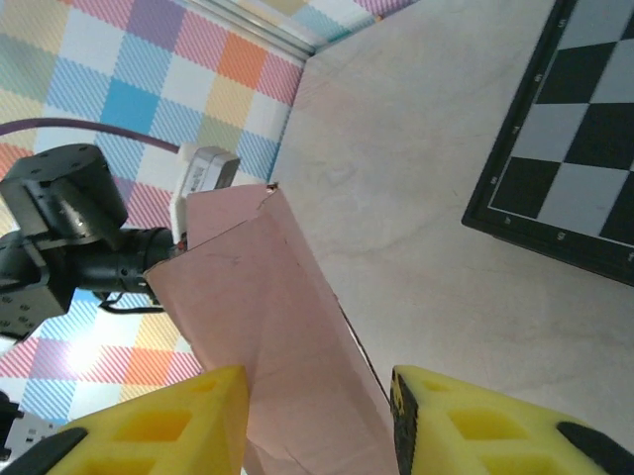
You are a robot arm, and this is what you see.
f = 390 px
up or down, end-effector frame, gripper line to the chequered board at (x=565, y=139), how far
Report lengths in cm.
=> 1.9 cm up
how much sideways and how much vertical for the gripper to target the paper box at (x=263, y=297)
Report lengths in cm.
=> 1.3 cm to the left, 2.0 cm up
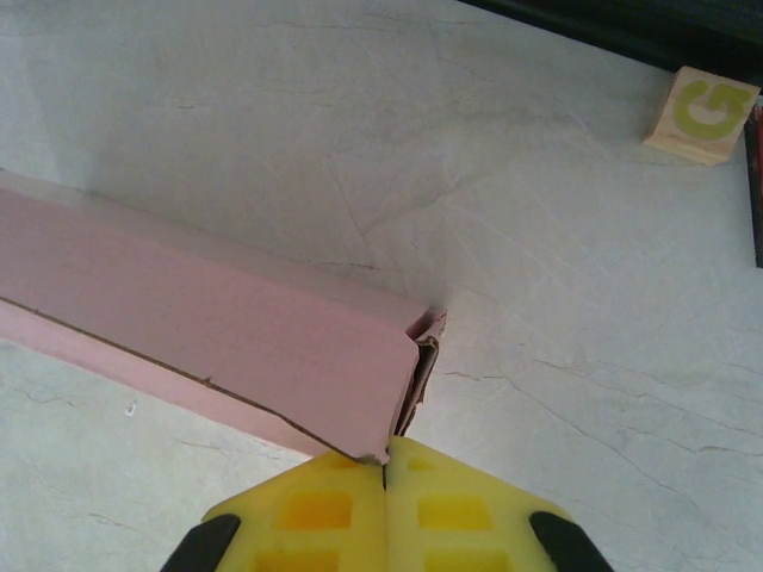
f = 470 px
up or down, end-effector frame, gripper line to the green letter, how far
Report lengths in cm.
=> 5.3 cm up
